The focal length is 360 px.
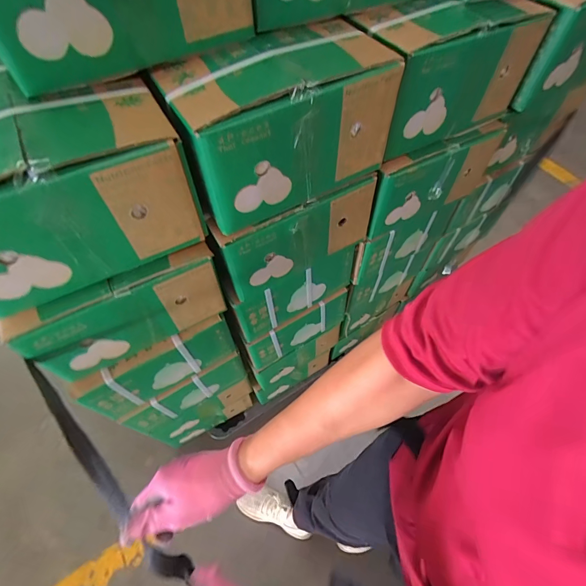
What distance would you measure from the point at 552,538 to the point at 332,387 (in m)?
0.19

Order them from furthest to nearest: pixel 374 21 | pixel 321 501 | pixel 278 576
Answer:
pixel 278 576 → pixel 321 501 → pixel 374 21

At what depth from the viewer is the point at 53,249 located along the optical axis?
385 mm

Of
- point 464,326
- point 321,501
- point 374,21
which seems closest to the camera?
point 464,326

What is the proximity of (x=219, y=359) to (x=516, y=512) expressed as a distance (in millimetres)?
609

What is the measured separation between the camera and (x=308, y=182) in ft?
1.63

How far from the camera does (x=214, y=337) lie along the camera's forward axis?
0.66m

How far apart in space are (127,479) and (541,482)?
1316mm

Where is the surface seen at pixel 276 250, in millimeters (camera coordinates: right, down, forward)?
(-27, -68, 570)

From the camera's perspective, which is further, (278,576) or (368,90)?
(278,576)

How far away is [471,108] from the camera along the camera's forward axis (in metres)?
0.58

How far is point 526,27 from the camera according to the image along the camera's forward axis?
504 millimetres

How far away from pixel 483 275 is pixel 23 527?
1462mm

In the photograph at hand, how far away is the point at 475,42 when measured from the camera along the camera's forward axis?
481 mm

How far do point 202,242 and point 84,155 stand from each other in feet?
0.62

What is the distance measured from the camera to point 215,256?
517mm

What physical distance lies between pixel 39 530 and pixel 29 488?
0.438 feet

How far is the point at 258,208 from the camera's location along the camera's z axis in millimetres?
480

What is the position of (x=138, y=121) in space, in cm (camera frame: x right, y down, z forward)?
(-16.2, -17.9, 37.2)

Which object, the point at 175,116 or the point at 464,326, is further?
the point at 175,116

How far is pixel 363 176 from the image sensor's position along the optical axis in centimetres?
55.1

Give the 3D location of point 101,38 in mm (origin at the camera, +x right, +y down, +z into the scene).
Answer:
(-199, -265, 369)

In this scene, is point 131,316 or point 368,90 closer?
point 368,90
